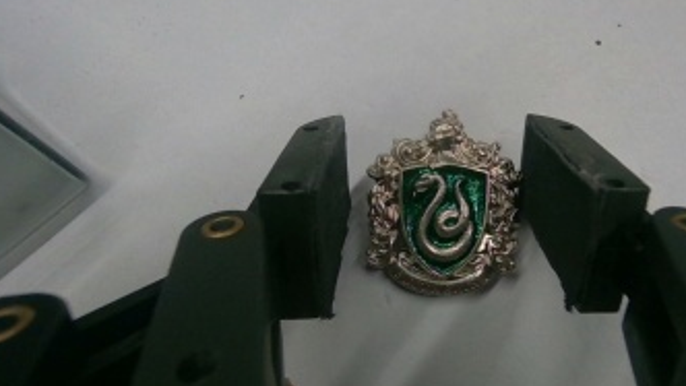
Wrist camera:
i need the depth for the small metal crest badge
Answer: 3.8 inches.
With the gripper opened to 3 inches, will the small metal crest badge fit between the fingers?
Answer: Yes.
